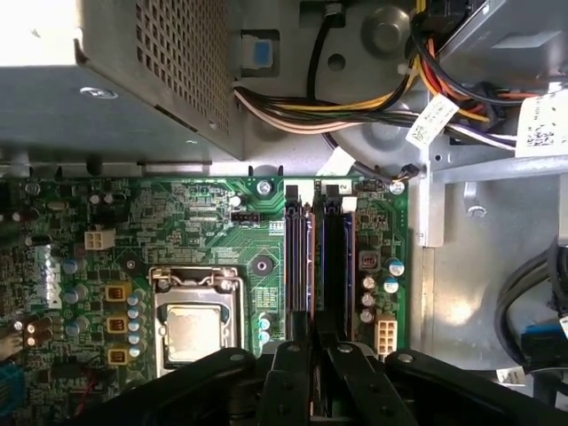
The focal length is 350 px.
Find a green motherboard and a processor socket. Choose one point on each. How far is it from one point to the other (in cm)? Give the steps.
Green motherboard: at (101, 253), depth ≈ 19.9 cm
Processor socket: at (198, 301), depth ≈ 19.4 cm
Offset in the image plane ≈ 6.2 cm
Depth offset = 19.9 - 19.4 = 0.5 cm
Straight-line distance = sqrt(offset in the image plane^2 + depth offset^2) = sqrt(6.2^2 + 0.5^2) = 6.2 cm
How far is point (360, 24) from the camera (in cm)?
19.6
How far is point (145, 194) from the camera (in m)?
0.20
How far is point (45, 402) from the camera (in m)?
0.21
